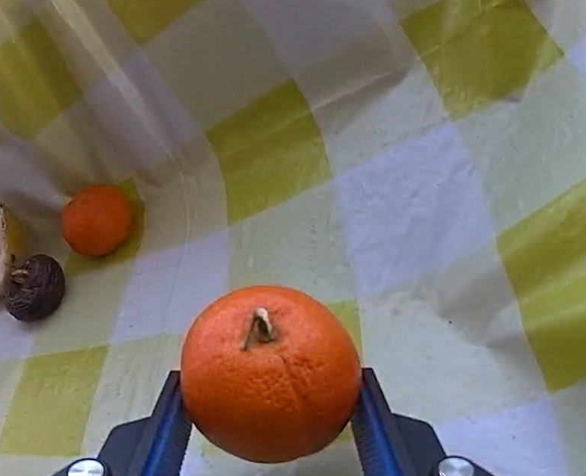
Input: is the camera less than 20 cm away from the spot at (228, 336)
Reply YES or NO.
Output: YES
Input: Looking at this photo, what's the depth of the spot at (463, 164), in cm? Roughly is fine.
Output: 17
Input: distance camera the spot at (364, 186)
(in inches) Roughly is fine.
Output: 8
